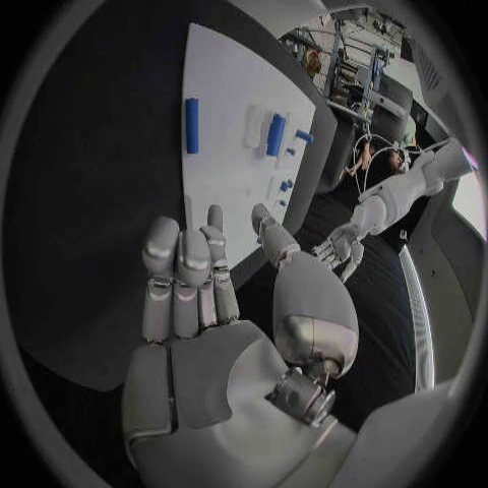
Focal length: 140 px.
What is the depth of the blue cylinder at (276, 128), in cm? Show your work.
Real span: about 5.6 cm
Opposite edges: (271, 154), (279, 115)
Span in the image = sqrt((279 - 271)^2 + (154 - 115)^2) = 40 px
Distance = focal length * real span / span in the image = 140 * 5.6 / 40 = 19.6 cm
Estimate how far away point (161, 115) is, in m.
0.104
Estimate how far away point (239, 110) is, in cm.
15.7
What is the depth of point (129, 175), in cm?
11.2
